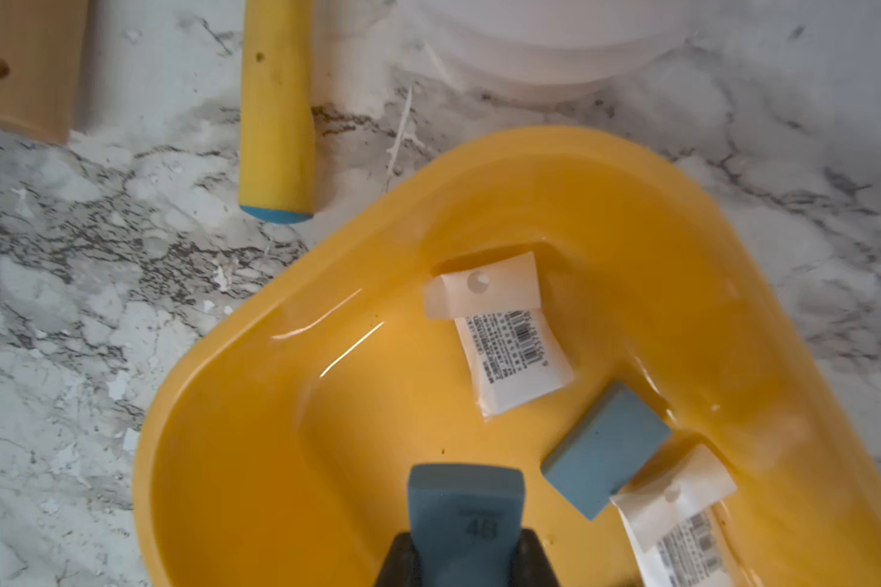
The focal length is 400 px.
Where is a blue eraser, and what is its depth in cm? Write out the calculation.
Pixel: (613, 442)
Edges: (562, 495), (646, 404)
Size in pixels = sqrt((646 - 562)^2 + (495 - 404)^2) = 124 px
Actual size ≈ 4.4 cm
Distance from the camera = focal length * actual size / size in pixels = 400 * 4.4 / 124 = 14.2 cm
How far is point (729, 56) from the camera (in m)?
0.143
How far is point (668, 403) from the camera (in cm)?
15.5
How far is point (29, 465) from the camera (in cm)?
18.0
